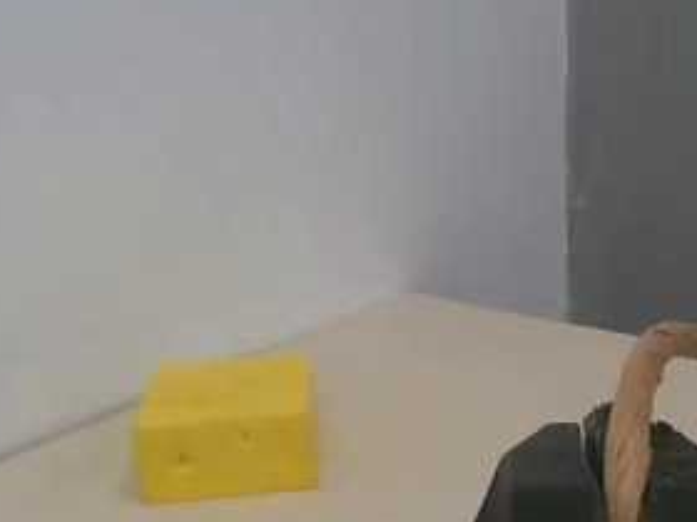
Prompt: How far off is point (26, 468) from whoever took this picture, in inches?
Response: 25.6

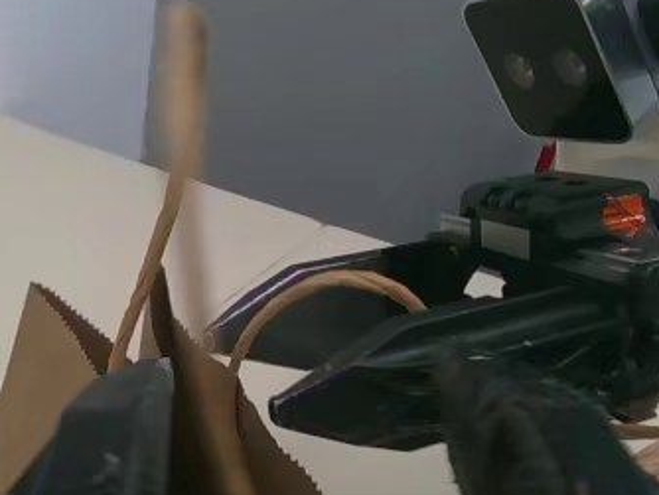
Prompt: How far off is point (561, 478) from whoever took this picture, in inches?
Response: 2.8

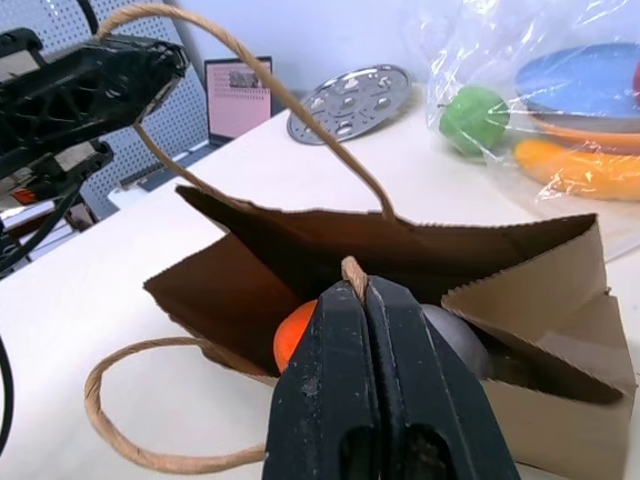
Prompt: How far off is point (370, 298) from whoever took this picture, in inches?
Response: 3.4

